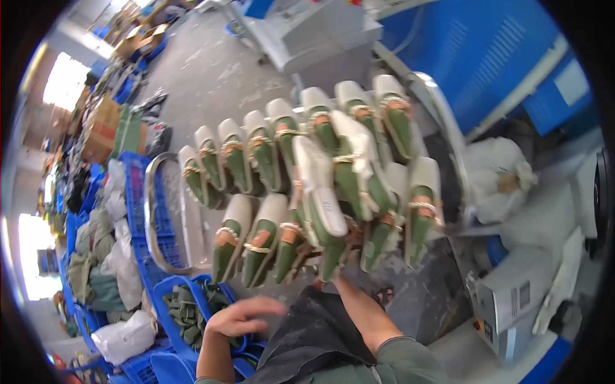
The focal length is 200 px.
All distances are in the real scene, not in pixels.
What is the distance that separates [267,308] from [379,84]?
59.8 centimetres

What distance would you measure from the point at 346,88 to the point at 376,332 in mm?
606

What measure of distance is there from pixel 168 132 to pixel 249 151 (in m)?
1.653

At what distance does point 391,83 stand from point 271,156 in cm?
38.8

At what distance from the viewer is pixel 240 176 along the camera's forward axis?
0.485 m

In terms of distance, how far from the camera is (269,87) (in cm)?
132.7

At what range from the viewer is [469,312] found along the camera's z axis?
82.5cm

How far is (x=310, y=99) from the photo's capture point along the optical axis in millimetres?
495

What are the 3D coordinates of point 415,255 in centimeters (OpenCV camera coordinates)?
(23.1, 12.2, 36.6)

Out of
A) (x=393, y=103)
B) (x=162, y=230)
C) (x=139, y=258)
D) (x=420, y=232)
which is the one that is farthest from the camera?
(x=162, y=230)

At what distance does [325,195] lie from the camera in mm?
372

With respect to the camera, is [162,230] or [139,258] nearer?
[139,258]

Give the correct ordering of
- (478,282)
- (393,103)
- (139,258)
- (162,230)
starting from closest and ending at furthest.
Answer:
(393,103) < (478,282) < (139,258) < (162,230)

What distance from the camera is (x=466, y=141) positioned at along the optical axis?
0.713 meters

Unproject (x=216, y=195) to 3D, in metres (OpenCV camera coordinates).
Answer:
(-0.275, -0.010, 0.554)

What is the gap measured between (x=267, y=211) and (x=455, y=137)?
1.501ft

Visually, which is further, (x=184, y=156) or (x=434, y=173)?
(x=184, y=156)

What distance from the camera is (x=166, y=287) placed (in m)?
0.957

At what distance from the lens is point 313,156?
38.7 cm

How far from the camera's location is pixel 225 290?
1054mm

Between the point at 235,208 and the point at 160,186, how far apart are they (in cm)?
156.3

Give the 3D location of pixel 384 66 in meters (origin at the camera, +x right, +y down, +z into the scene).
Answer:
(0.594, -1.026, 1.200)

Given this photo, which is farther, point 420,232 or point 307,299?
point 307,299
